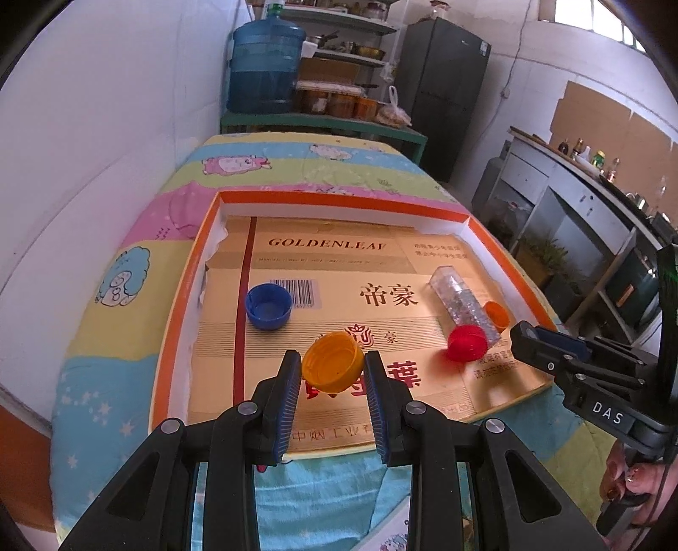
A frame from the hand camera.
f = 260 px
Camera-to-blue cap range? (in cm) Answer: About 17.2 cm.
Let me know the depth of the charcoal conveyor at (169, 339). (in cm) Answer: Not in this picture.
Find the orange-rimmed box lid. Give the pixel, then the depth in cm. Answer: (339, 198), 26.0 cm
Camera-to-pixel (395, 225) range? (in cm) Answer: About 29.1 cm.
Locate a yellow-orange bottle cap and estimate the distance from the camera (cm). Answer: (333, 367), 11.8 cm
